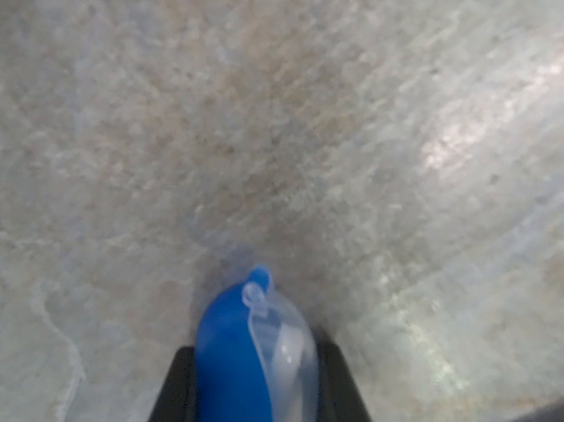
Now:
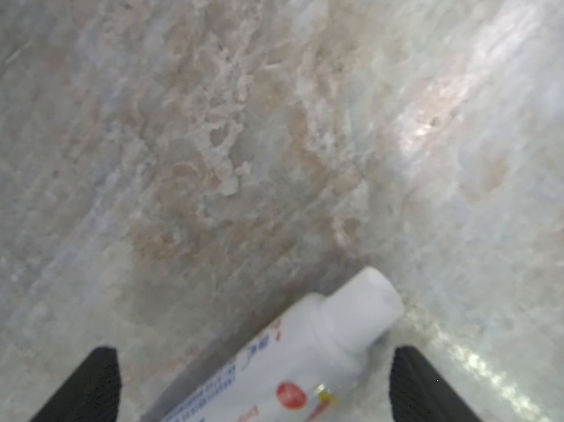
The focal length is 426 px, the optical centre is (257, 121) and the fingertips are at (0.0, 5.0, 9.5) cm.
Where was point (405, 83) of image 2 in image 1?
out of view
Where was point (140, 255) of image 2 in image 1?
[544, 290]
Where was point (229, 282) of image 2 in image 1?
out of view
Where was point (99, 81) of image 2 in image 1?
out of view
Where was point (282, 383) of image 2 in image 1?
out of view
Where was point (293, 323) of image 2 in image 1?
out of view
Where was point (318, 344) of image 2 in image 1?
out of view
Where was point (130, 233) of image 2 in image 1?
[548, 261]
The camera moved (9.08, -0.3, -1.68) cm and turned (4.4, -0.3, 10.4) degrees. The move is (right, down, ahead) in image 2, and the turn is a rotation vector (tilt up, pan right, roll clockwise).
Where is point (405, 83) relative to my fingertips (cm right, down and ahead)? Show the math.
Match in image 1: out of view, so can't triangulate
Estimated depth ≈ 8.6 cm
Right of the camera = (x - centre x) · depth / focal length = (405 - 257) · 8.6 / 426 = 3.0 cm
Down from the camera = (y - centre y) · depth / focal length = (83 - 121) · 8.6 / 426 = -0.8 cm
From the fingertips = (right, down, depth) - fingertips = (3.0, -0.8, 8.6) - (0.0, 5.0, 9.5) = (3.0, -5.8, -0.9) cm
Between the fingers? no
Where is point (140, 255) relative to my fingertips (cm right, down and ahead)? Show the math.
Match in image 1: (544, 290)
Lens distortion: small
With the camera's turn undone = (544, 290) rotated by (-4.4, 0.3, -10.4) degrees = (585, 272)
Parallax in x = 585 - 140 = 445 px
Pixels from centre = 585 - 257 = 328 px
Depth = (focal length · move right - pixels from centre · move ahead) / parallax = (426 · 9.08 - 328 · (-1.68)) / 445 = (3868.08 - (-551.04)) / 445 = 4419.12 / 445 = 9.9 cm
Right of the camera ≈ -2.7 cm
Down from the camera ≈ 2.9 cm
From the fingertips = (right, down, depth) - fingertips = (-2.7, 2.9, 9.9) - (0.0, 5.0, 9.5) = (-2.7, -2.1, 0.4) cm
Between the fingers? maybe
